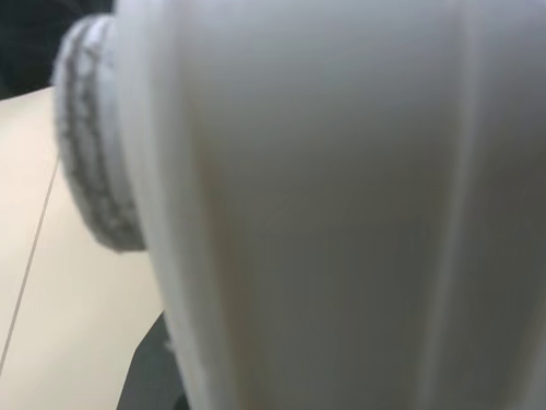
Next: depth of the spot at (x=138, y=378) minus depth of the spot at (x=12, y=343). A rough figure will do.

-10in

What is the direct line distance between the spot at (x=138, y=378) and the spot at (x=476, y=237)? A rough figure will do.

2in

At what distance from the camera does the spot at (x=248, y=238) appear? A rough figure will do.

2in

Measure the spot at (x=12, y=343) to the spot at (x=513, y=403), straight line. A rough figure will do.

14in

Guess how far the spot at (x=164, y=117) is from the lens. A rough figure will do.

2in

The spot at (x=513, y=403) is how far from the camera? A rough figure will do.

2in

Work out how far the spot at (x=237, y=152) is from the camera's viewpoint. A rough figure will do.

2in

